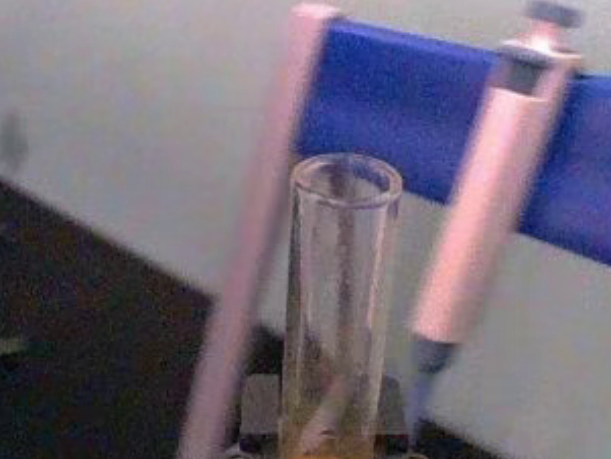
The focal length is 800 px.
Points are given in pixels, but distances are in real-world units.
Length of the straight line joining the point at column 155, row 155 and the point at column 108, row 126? It's about 6.6cm.
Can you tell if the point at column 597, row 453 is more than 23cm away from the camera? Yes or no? yes
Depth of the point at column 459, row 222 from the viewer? About 30.8cm from the camera.
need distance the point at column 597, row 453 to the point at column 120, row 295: They're about 37.2cm apart.
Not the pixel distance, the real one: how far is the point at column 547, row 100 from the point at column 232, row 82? Somewhere around 33.7cm.
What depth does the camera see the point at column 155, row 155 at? About 67.7cm.
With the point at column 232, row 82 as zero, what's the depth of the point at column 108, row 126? Looks like 11.9cm.
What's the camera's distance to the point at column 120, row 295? The camera is 65.4cm from the point at column 120, row 295.
